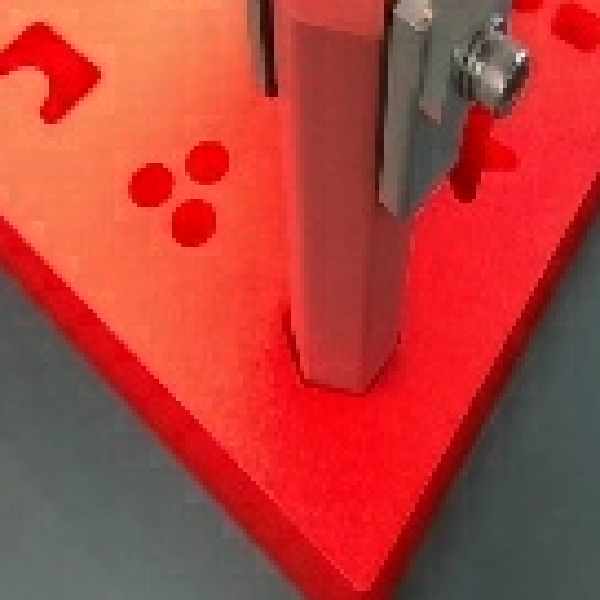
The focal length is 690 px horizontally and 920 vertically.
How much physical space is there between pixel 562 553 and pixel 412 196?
13.1 cm

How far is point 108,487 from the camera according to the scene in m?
0.243

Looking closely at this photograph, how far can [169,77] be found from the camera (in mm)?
257

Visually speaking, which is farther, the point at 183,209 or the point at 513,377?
the point at 513,377

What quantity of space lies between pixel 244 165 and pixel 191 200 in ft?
0.068

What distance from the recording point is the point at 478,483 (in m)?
0.238

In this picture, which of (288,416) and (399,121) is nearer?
(399,121)

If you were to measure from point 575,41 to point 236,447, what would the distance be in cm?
19.0

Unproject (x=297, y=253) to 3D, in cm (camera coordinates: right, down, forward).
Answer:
(-0.1, -0.9, 17.1)

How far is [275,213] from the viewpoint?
0.226 metres

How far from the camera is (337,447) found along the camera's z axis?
0.633 feet

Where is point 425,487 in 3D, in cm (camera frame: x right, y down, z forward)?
(3.4, 3.8, 18.9)

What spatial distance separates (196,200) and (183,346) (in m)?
0.042

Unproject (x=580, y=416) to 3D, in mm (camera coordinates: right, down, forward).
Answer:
(101, 32, 247)

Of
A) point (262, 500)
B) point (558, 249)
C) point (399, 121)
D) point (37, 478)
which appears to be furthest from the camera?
point (37, 478)

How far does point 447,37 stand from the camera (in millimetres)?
117

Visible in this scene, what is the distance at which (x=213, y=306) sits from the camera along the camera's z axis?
0.213 metres

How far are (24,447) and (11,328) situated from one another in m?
0.040

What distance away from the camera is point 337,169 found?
5.86 inches

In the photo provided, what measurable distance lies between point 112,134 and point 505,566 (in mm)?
174

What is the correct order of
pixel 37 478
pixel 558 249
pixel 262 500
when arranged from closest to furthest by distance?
pixel 262 500 < pixel 558 249 < pixel 37 478

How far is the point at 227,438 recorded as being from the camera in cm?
19.5

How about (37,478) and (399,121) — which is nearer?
(399,121)
